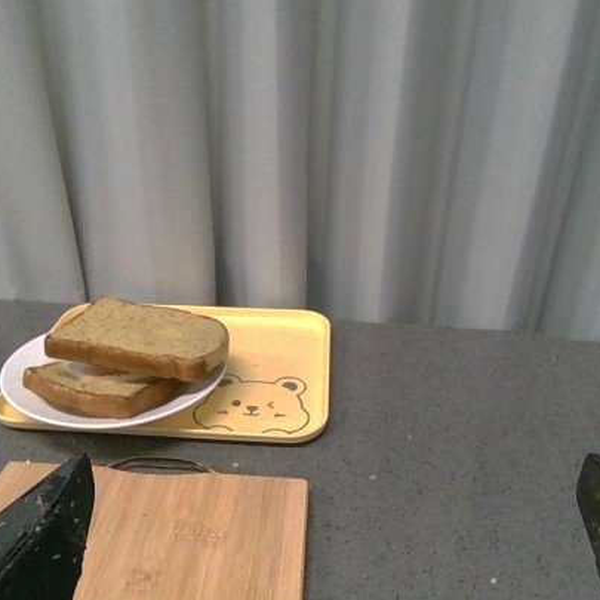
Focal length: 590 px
How far does the wooden board at [190, 588] sit from the gripper fingertips (centimetres)?
30.9 centimetres.

